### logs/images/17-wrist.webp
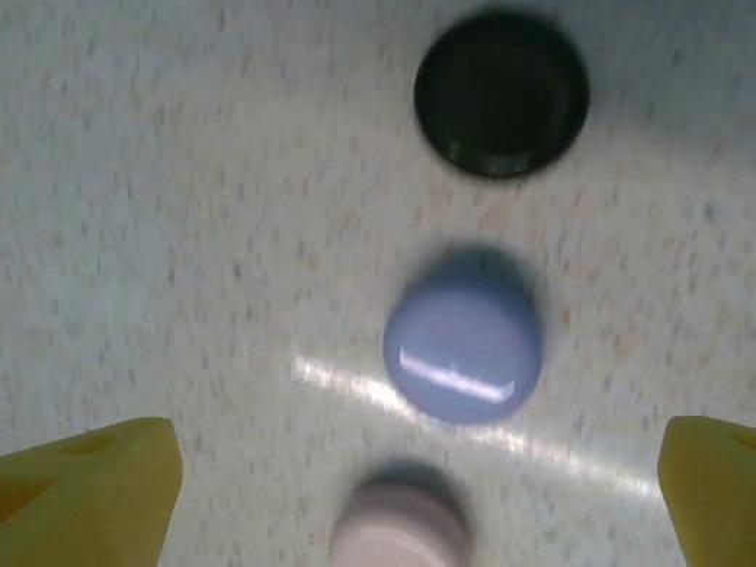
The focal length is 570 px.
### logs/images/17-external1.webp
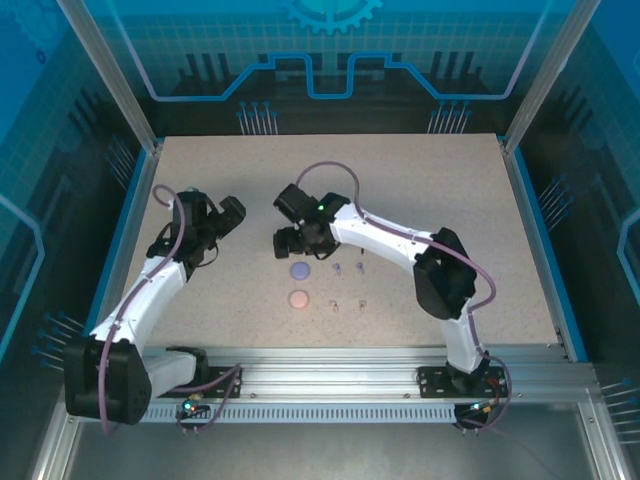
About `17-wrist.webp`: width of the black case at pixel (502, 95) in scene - 4.6cm
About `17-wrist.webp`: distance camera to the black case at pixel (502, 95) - 15.5cm
